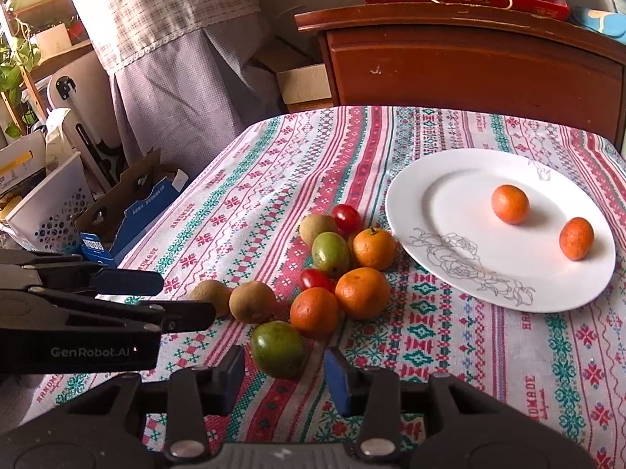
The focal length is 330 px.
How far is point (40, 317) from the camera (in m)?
0.100
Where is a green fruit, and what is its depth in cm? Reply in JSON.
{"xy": [277, 345], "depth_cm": 16.5}
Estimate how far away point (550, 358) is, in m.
0.134
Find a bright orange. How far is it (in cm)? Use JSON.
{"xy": [362, 292], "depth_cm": 18.0}
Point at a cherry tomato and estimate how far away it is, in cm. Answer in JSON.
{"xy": [347, 219], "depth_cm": 24.3}
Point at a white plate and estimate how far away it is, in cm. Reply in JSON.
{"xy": [442, 217], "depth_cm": 23.1}
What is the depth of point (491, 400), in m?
0.066
